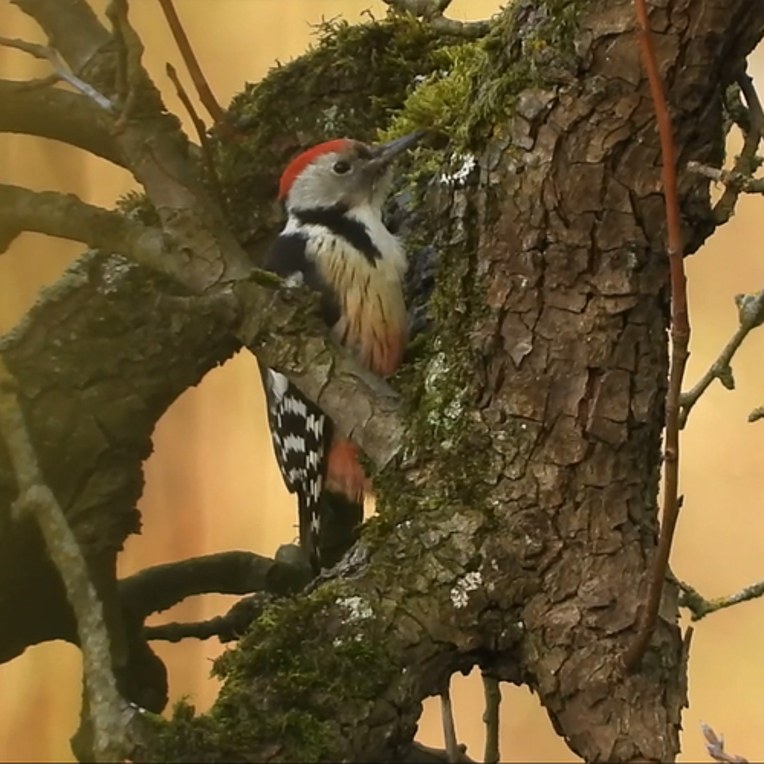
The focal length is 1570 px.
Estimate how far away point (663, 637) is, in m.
0.56
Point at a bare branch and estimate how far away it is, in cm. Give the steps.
Position in the image: (208, 579)
Edges: (119, 592), (307, 567)
Size in pixels = sqrt((307 - 119)^2 + (592 - 567)^2) = 190 px
Real size: about 7.9 cm
Distance = focal length * real size / size in pixels = 1570 * 7.9 / 190 = 65.3 cm
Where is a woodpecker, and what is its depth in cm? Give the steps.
Position in the image: (349, 309)
Edges: (315, 572), (352, 141)
Size in pixels = sqrt((352 - 315)^2 + (572 - 141)^2) = 433 px
Real size: about 20.1 cm
Distance = focal length * real size / size in pixels = 1570 * 20.1 / 433 = 72.9 cm
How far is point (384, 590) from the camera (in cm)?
56.3
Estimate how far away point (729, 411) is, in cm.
89.4
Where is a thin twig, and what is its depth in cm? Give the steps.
Position in the image: (200, 136)
Edges: (168, 63), (226, 210)
Size in pixels = sqrt((226 - 168)^2 + (210 - 63)^2) = 158 px
Real size: about 6.0 cm
Distance = focal length * real size / size in pixels = 1570 * 6.0 / 158 = 59.6 cm
